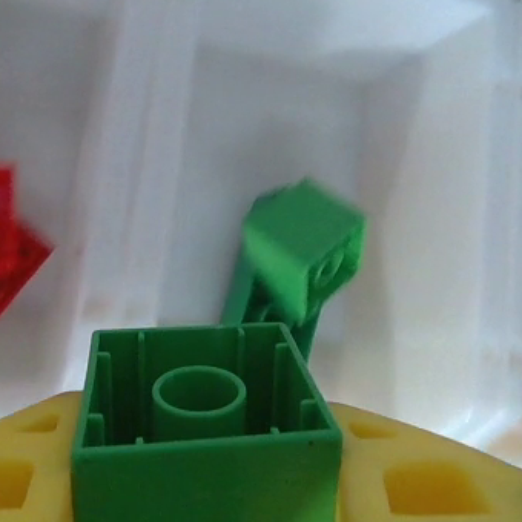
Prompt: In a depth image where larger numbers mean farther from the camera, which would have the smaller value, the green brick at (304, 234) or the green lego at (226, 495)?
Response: The green lego

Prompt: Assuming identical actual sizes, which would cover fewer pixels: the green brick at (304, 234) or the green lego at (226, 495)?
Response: The green brick

